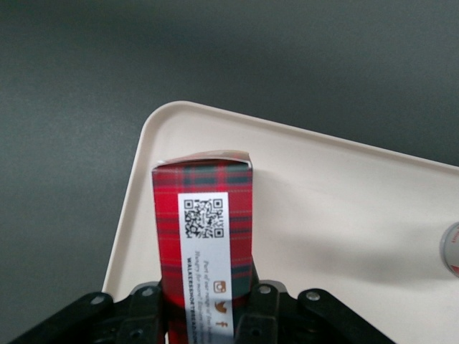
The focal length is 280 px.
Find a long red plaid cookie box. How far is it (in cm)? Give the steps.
Location: (201, 189)
Edges: (159, 247), (251, 247)
Apparent span = 251 - 159 = 92 px
Actual span ≈ 3.7 cm
Depth = focal length × actual span / apparent span = 280 × 3.7 / 92 = 11.3 cm
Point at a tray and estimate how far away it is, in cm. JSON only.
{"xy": [353, 216], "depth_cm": 25.3}
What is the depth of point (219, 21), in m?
0.255
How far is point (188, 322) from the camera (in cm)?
11.6
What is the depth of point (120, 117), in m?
0.247
